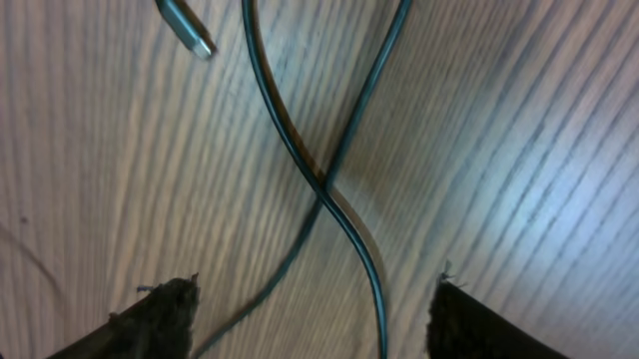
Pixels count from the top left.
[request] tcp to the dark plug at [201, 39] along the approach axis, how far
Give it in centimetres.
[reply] Roughly 9.4 cm ahead of the tips.
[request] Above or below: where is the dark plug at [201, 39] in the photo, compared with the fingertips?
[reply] The dark plug at [201, 39] appears above the fingertips in the photo.
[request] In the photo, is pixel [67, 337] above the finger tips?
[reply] No.
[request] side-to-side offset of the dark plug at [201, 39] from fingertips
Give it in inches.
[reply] Just about 2.2 in left.
